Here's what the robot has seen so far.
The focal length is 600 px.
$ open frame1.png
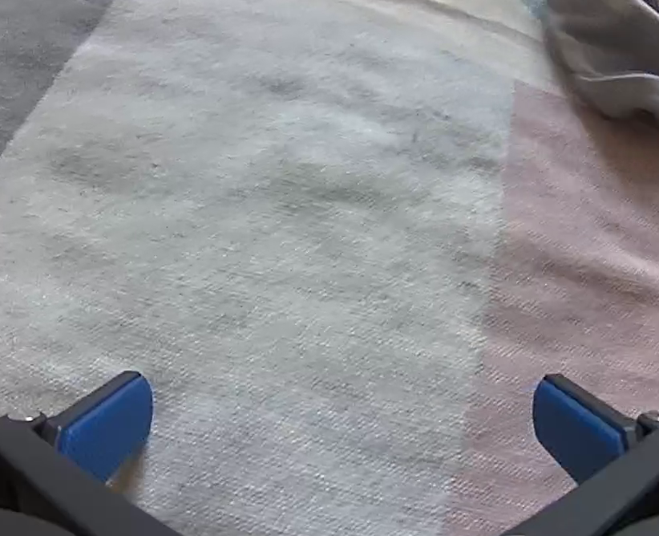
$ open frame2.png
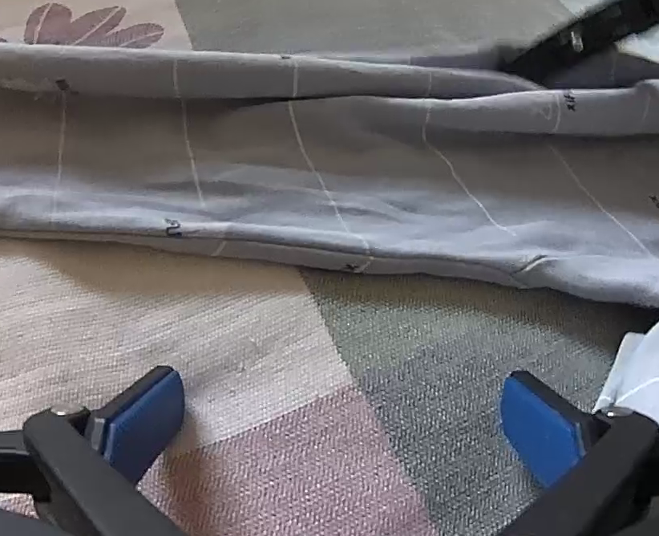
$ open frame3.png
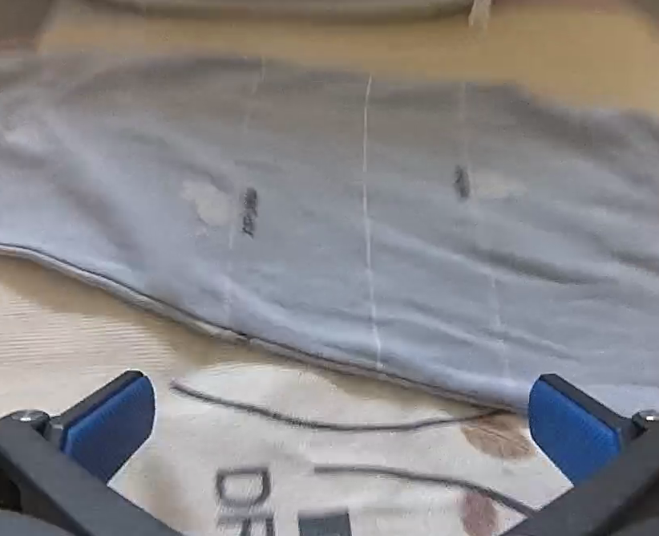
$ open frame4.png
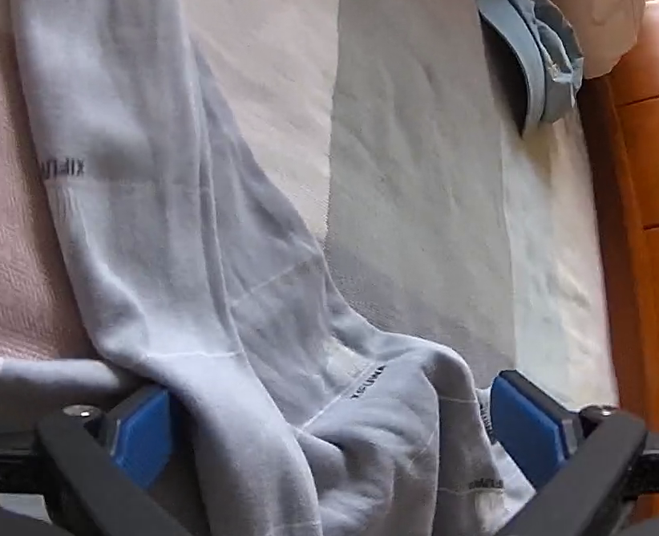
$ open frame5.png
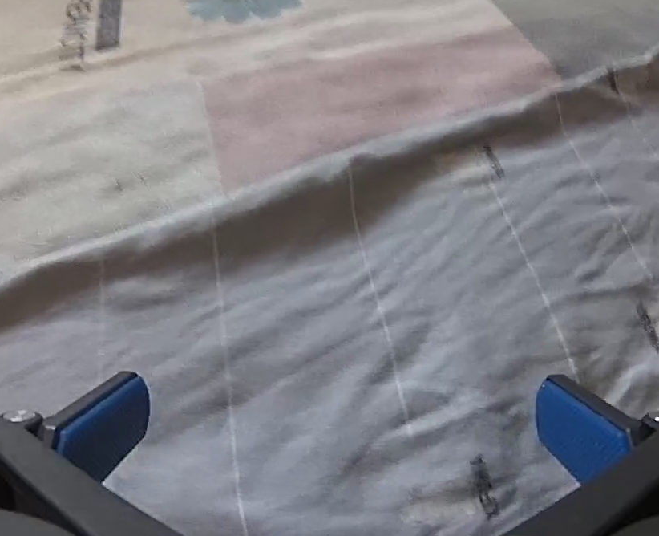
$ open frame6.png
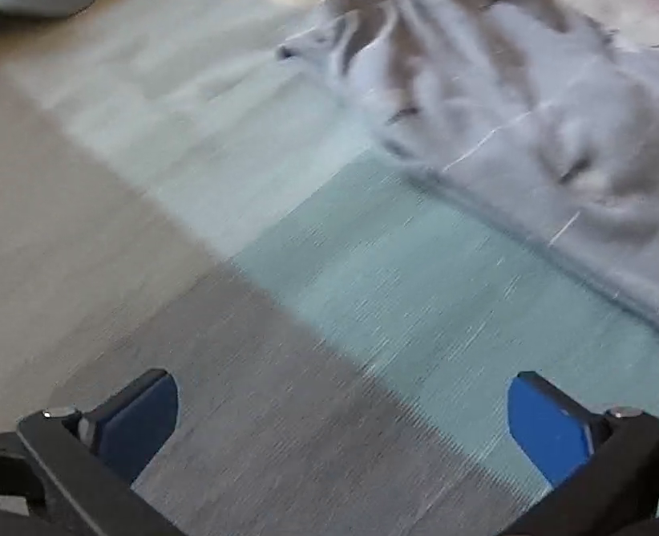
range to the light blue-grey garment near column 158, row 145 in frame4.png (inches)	6.3
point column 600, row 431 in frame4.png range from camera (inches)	3.5
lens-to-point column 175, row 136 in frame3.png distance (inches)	9.0
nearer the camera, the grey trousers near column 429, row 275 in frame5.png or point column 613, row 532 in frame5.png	point column 613, row 532 in frame5.png
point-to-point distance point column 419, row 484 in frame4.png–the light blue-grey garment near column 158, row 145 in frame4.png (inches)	5.3
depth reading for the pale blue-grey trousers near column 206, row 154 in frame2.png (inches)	7.8
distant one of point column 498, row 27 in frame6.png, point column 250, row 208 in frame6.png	point column 498, row 27 in frame6.png
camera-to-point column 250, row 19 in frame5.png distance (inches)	12.1
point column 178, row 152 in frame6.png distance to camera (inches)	10.7
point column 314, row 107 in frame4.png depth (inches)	9.9
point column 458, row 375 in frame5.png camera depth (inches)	6.9
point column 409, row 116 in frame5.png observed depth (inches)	9.9
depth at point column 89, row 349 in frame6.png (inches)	8.1
